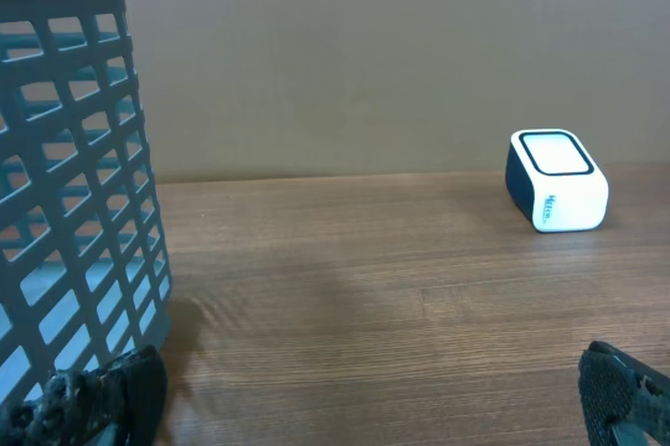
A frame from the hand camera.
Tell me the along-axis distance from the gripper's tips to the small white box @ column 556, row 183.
353 millimeters.
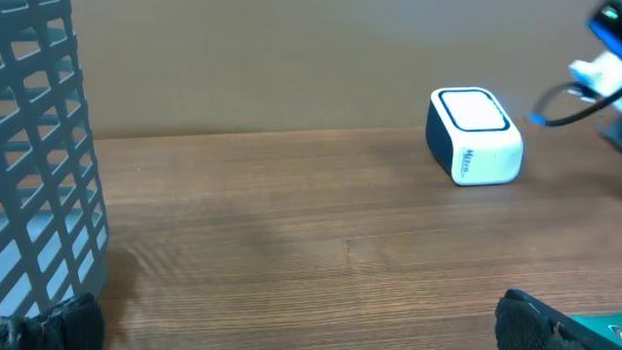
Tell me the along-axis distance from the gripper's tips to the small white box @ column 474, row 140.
351 millimeters.
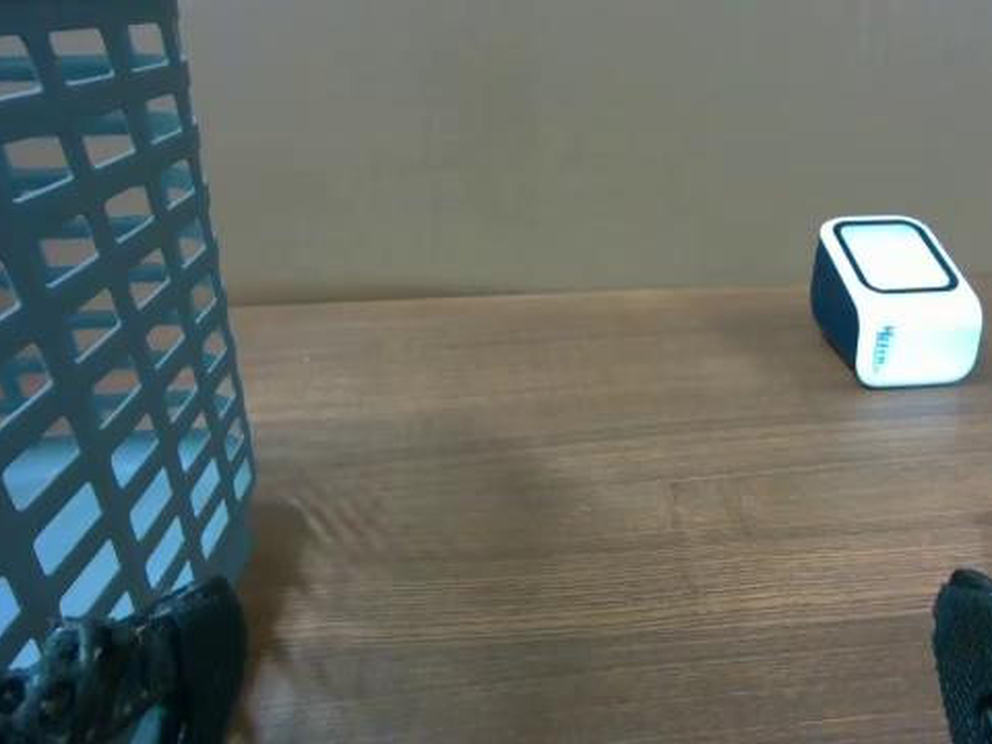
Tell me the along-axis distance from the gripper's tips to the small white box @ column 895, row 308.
351 millimeters.
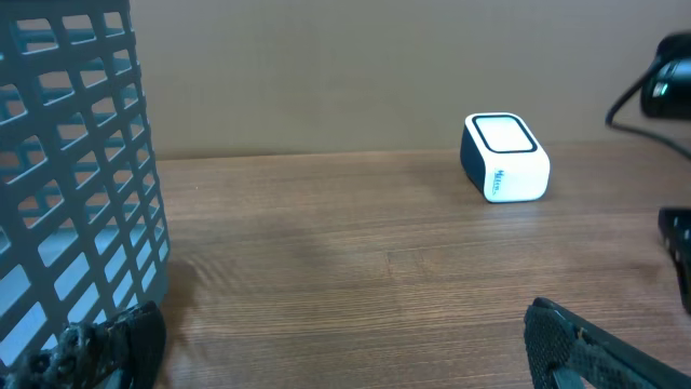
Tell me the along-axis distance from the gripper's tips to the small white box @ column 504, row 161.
353 millimeters.
